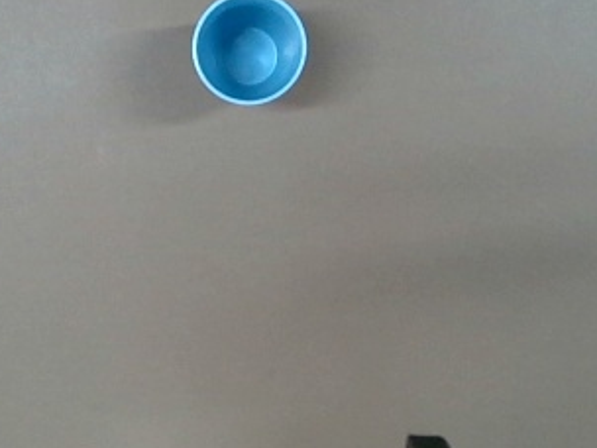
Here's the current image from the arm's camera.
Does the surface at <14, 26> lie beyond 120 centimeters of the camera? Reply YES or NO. NO.
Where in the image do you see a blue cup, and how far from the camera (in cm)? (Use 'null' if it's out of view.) <246, 48>, 60.3 centimeters
